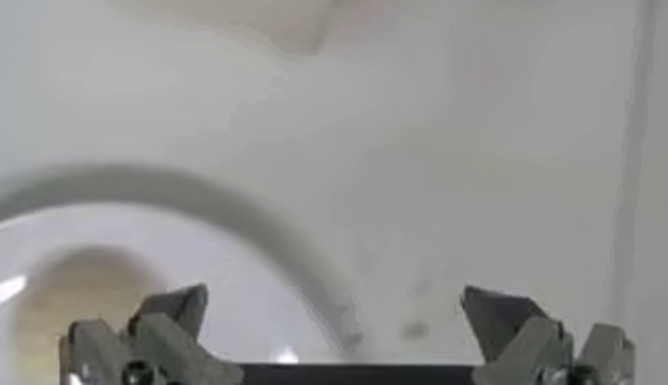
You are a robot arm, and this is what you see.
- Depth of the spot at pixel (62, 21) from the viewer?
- Roughly 390 millimeters.
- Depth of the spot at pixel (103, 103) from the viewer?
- Roughly 397 millimeters.
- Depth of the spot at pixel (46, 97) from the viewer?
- Roughly 390 millimeters.
